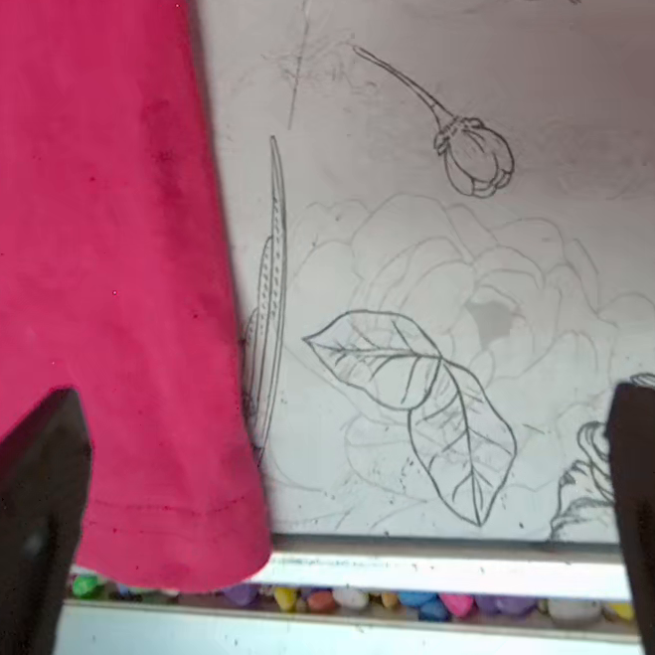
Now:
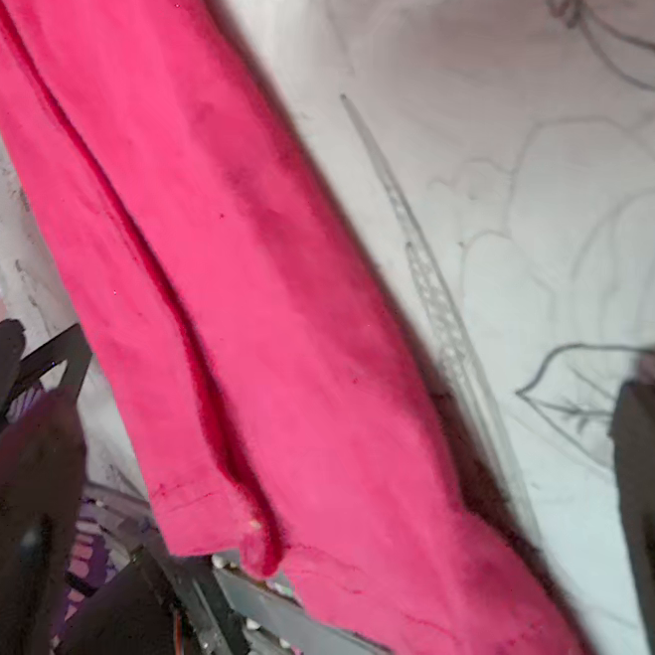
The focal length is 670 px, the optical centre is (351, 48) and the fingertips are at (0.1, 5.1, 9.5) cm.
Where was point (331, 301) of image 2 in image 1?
[199, 260]
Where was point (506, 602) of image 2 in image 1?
[245, 475]
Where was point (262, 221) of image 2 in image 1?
[168, 193]
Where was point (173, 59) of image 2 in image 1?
[152, 59]
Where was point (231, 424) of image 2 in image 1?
out of view
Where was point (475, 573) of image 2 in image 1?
[232, 452]
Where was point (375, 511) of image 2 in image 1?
[130, 428]
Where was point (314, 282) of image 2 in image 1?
[190, 245]
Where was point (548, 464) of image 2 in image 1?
[302, 385]
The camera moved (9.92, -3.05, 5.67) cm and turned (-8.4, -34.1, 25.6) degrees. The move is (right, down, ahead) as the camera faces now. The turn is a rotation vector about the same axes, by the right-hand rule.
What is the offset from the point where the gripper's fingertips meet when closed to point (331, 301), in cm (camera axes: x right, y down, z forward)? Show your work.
Same point in image 1: (199, 260)
Lens distortion: small
Corrected for the turn = (199, 260) rotated by (8.4, 34.1, -25.6) degrees = (691, 123)
Shift in x = 691 - 331 = 360 px
Pixels from centre = 691 - 351 = 340 px
Depth = (focal length × move right - pixels from centre × move ahead) / shift = (670 × 9.92 - 340 × 5.67) / 360 = (6646.4 - 1927.8) / 360 = 4718.6 / 360 = 13.1 cm
Right of the camera ≈ -0.4 cm
Down from the camera ≈ 4.6 cm
From the fingertips = (right, down, depth) - fingertips = (-0.4, 4.6, 13.1) - (0.1, 5.1, 9.5) = (-0.5, -0.5, 3.6) cm
Is that point where the fingertips would close? no
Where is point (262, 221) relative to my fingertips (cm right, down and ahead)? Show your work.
Same point in image 1: (168, 193)
Lens distortion: small
Corrected for the turn = (168, 193) rotated by (8.4, 34.1, -25.6) degrees = (628, 71)
Shift in x = 628 - 262 = 366 px
Pixels from centre = 628 - 351 = 277 px
Depth = (focal length × move right - pixels from centre × move ahead) / shift = (670 × 9.92 - 277 × 5.67) / 366 = (6646.4 - 1570.59) / 366 = 5075.81 / 366 = 13.9 cm
Right of the camera ≈ -1.8 cm
Down from the camera ≈ 3.3 cm
From the fingertips = (right, down, depth) - fingertips = (-1.8, 3.3, 13.9) - (0.1, 5.1, 9.5) = (-1.9, -1.8, 4.4) cm
Is that point where the fingertips would close? no
